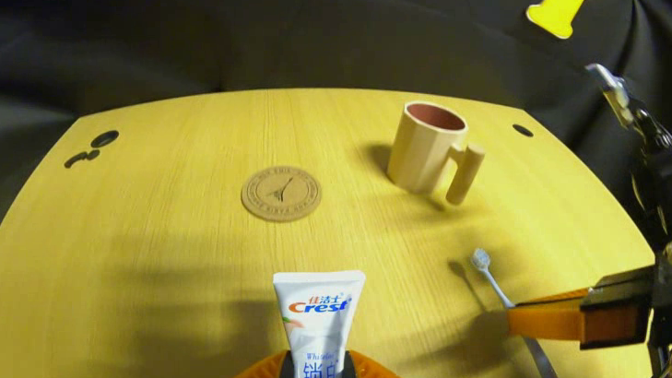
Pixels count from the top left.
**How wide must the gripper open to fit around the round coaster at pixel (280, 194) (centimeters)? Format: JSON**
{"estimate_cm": 8.6}

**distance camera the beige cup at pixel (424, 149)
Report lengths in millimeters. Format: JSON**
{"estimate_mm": 291}

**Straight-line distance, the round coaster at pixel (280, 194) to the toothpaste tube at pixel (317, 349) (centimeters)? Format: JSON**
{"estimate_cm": 22.2}

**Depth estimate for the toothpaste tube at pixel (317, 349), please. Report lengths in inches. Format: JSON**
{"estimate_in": 5.1}

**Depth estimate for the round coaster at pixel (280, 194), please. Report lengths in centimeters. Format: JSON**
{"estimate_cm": 31.8}

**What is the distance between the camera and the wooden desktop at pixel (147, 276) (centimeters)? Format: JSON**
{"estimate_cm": 23.7}

